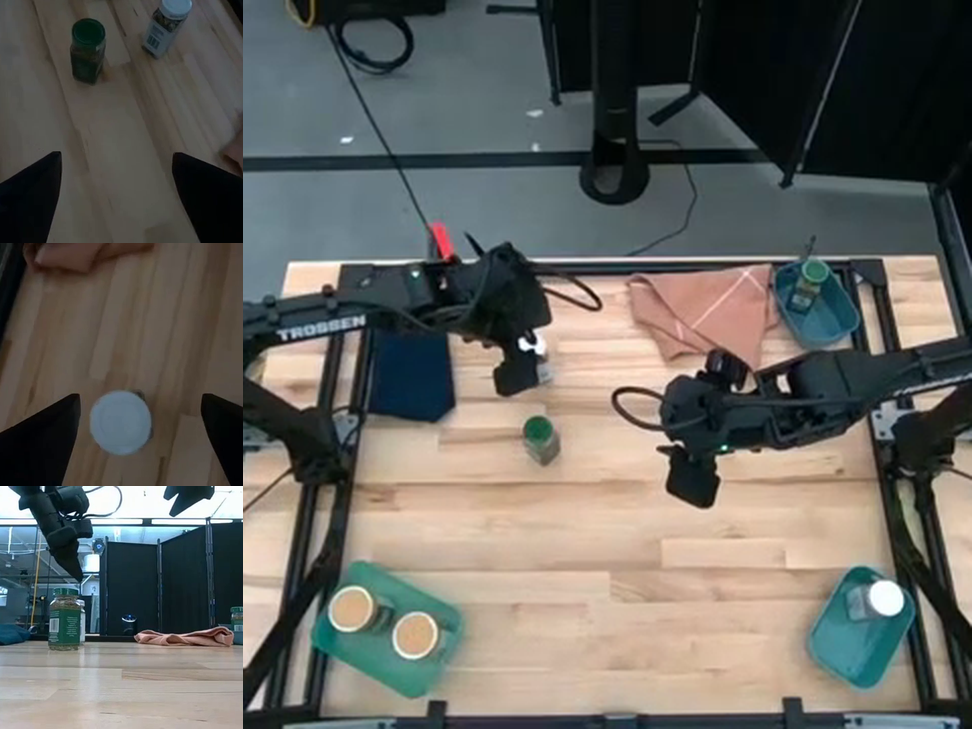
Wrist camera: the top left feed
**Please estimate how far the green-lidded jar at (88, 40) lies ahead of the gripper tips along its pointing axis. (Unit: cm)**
Approximately 20.7cm.

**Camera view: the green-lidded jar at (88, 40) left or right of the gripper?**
Left.

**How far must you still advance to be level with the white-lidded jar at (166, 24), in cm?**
Approximately 26.6cm.

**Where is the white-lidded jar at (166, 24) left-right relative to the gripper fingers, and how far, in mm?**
Right by 89mm.

